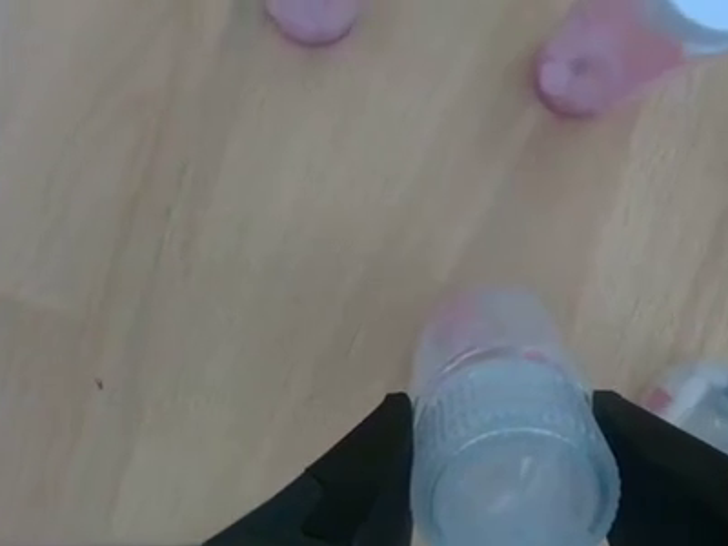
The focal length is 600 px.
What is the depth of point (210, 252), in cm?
14.1
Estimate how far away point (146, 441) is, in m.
0.142
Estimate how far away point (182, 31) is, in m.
0.174
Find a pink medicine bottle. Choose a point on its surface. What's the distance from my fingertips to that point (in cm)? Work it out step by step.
Where the fingertips would meet: at (502, 430), depth: about 10.9 cm
Pink medicine bottle: at (508, 446), depth: about 8.4 cm
Forward = object depth - fingertip depth = 8.4 - 10.9 = -2.5 cm
Right of the fingertips: about -0.2 cm
Down from the fingertips: about -0.2 cm
Distance = sqrt(forward^2 + right^2 + down^2) = sqrt((-2.5)^2 + (-0.2)^2 + (-0.2)^2) = 2.5 cm
